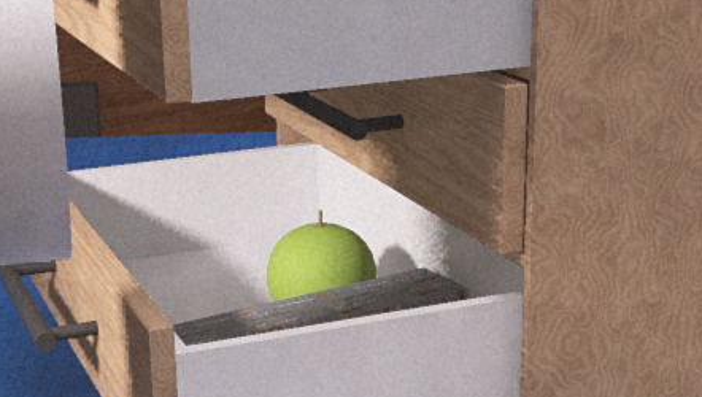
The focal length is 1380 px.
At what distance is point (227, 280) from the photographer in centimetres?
93.1

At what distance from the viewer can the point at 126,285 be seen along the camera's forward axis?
2.240 feet

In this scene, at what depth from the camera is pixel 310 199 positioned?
3.338ft

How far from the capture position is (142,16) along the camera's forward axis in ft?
2.039

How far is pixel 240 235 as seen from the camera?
3.290ft

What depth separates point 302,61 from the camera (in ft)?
2.048

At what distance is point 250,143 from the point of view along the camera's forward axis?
1.702 metres

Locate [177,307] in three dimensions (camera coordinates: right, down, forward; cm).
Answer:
(-11.2, 7.0, 88.4)

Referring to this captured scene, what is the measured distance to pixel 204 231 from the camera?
99.1 cm

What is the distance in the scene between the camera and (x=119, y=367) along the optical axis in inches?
27.48
